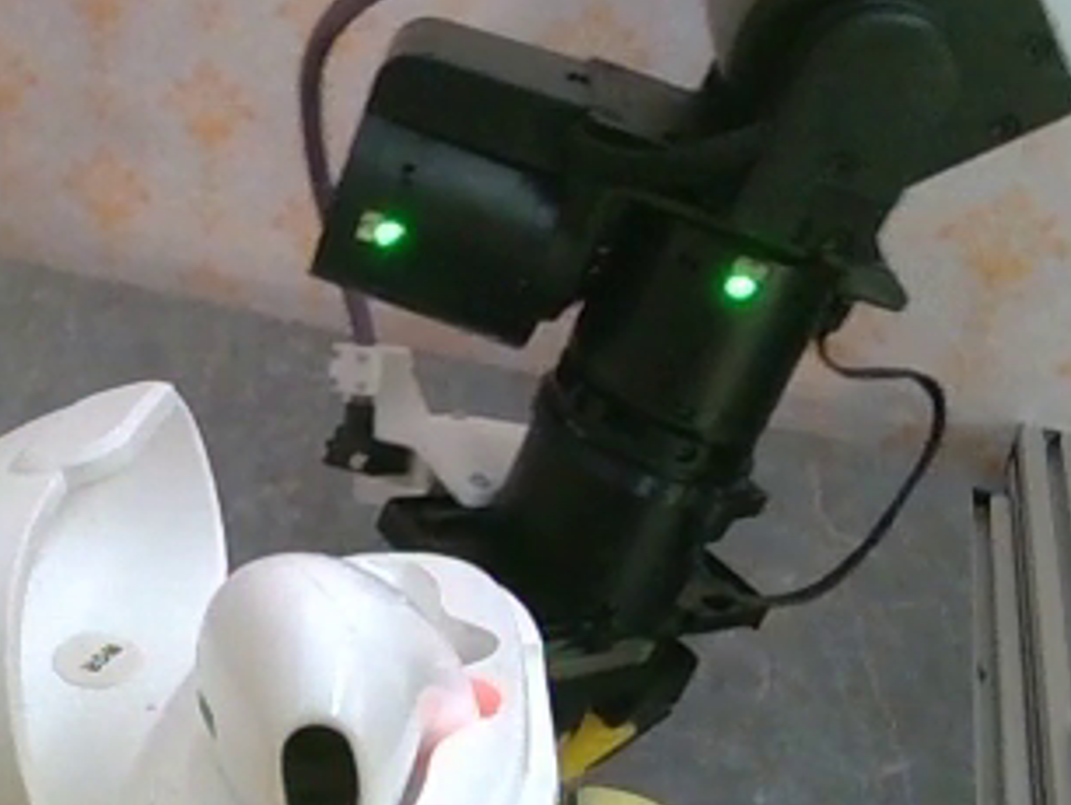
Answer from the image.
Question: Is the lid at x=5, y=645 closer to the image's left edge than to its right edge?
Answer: Yes.

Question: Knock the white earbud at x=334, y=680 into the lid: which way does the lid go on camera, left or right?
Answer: Left.

